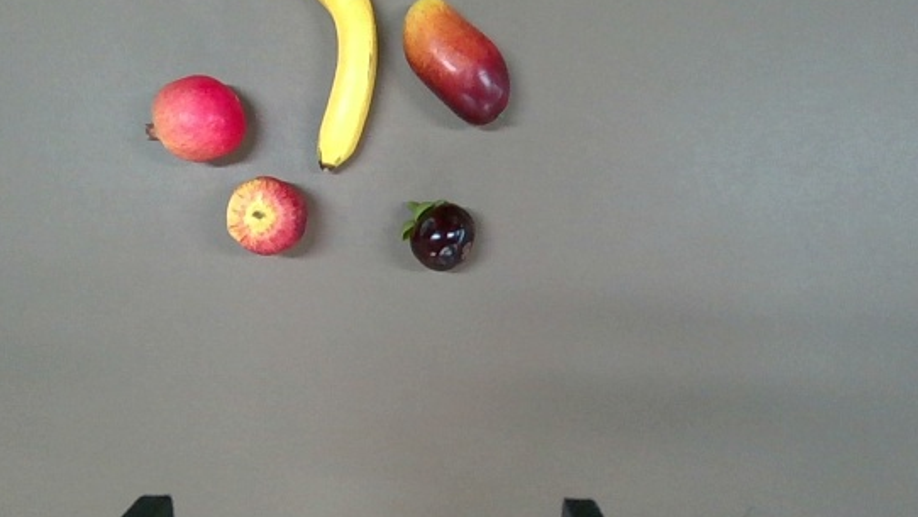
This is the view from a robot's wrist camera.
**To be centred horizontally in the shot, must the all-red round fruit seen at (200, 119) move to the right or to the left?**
Right.

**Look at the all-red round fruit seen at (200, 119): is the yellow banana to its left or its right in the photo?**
Right.

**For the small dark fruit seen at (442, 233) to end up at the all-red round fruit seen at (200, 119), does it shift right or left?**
Left.

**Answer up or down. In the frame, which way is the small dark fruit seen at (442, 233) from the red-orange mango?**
Down.

